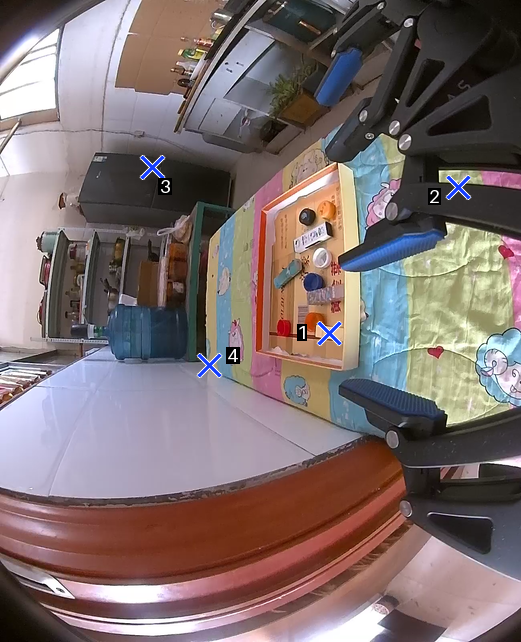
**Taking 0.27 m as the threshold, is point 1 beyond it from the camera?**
yes

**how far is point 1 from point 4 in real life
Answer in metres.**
~0.632 m

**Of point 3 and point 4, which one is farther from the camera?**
That's point 3.

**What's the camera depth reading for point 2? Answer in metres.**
Close to 0.043 m.

